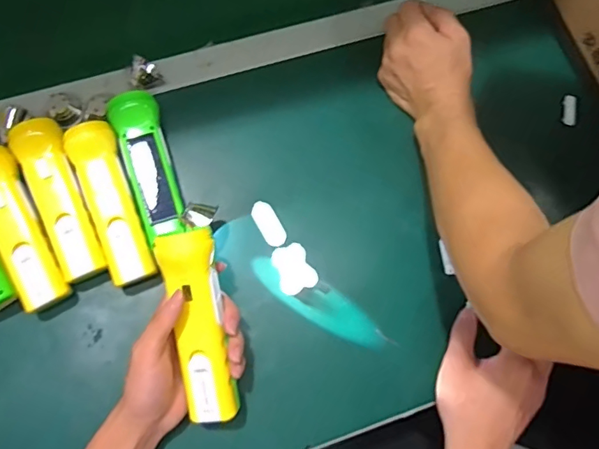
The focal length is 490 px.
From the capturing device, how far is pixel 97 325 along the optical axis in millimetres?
473

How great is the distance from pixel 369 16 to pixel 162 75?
0.262 meters

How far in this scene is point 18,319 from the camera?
0.461 m

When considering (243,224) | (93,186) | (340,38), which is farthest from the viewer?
(340,38)

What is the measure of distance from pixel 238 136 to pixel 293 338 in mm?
225

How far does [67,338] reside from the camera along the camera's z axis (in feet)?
1.535

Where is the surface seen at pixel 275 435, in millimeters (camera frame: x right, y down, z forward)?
(-24, 195, 476)

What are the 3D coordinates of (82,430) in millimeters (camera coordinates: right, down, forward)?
(-202, 190, 459)

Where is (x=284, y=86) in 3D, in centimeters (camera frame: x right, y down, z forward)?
(-1.8, -16.4, 57.1)

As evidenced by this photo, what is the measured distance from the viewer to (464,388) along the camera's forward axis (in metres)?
0.452

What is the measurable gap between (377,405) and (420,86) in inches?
12.84

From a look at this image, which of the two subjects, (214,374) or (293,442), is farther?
(293,442)

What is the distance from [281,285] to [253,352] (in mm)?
70

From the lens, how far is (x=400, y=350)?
1.649ft

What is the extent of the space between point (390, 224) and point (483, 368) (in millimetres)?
158

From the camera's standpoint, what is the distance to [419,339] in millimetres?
504

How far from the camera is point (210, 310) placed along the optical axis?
418mm

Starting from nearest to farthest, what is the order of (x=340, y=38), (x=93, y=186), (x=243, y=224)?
1. (x=93, y=186)
2. (x=243, y=224)
3. (x=340, y=38)

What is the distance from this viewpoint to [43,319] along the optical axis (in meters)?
0.466

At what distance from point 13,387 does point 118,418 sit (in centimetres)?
13.1

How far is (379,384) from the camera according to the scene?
1.625 feet

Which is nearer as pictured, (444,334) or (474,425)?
(474,425)
